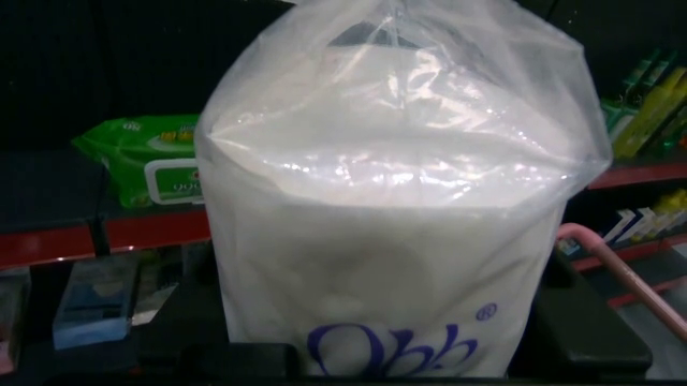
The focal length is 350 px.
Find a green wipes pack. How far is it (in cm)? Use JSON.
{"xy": [142, 146], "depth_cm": 35.1}
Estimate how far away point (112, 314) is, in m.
0.658
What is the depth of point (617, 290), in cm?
126.8
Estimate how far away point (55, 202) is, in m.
0.397
